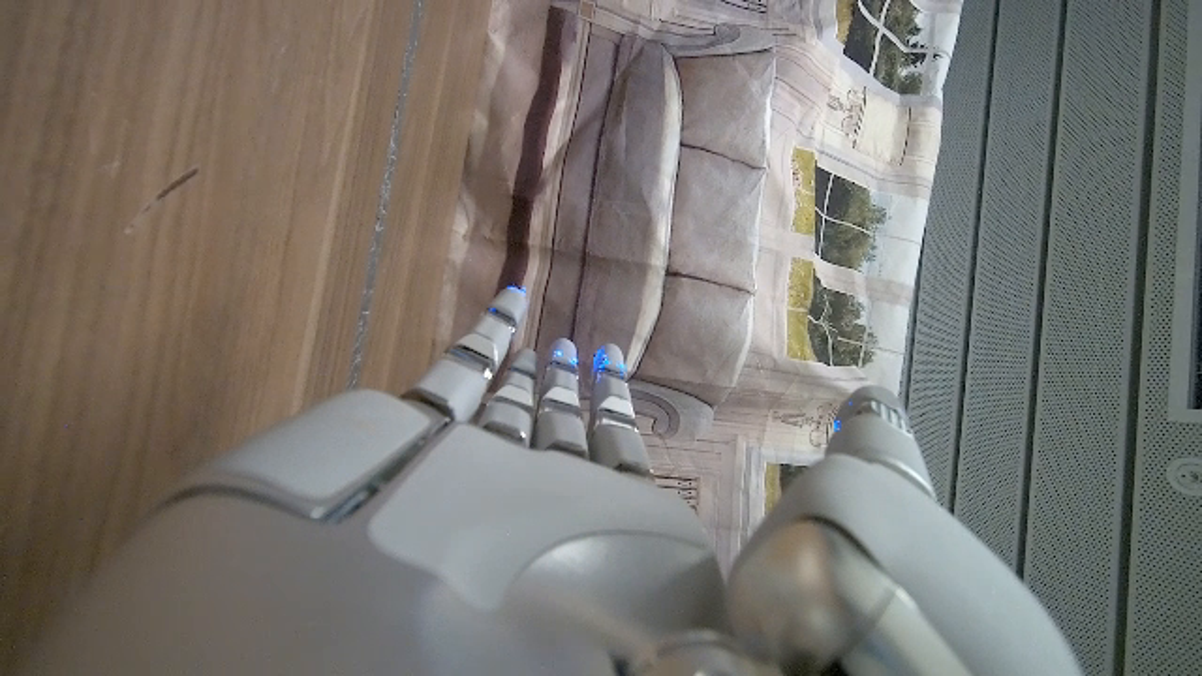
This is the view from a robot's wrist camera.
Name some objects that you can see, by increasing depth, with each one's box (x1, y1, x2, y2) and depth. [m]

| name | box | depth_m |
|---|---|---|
| printed fabric sheet | [439, 0, 960, 565] | 0.639 |
| grey perforated metal panel | [1025, 0, 1153, 674] | 1.031 |
| grey perforated metal panel | [954, 0, 1063, 567] | 1.283 |
| grey perforated metal panel | [907, 0, 995, 505] | 1.398 |

